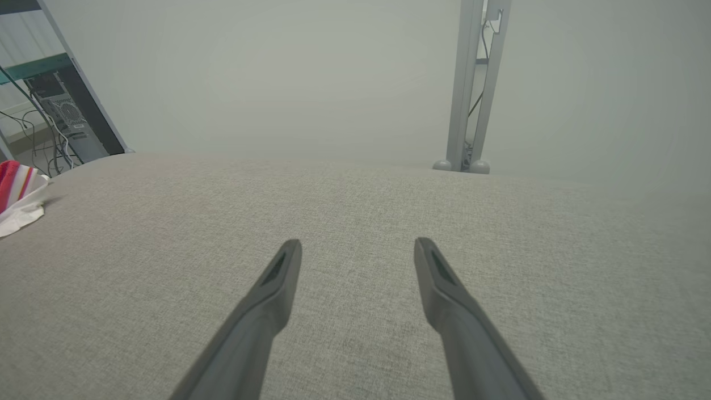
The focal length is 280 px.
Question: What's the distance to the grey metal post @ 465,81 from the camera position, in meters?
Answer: about 0.533 m

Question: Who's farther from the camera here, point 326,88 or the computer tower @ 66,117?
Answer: the computer tower @ 66,117

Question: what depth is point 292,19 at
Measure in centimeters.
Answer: about 55.9 cm

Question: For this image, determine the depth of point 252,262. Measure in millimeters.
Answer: about 217 mm

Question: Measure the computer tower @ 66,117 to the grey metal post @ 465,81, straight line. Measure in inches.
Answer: about 71.2 in

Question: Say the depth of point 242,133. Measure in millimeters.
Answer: about 747 mm

